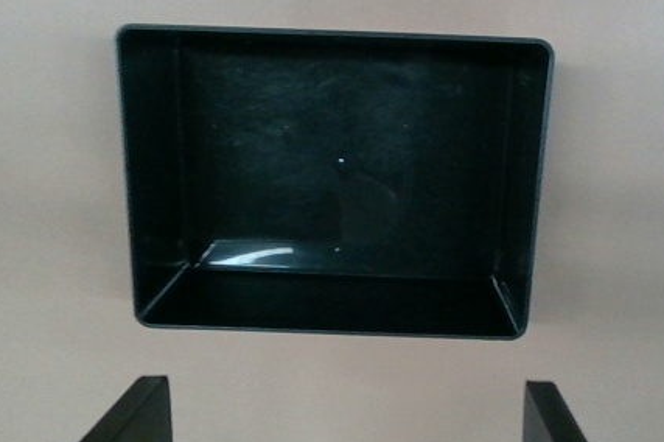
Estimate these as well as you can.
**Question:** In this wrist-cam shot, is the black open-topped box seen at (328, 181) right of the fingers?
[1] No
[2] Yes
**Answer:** [1]

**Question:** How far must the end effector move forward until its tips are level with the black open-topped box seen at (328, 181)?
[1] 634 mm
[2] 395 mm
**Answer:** [2]

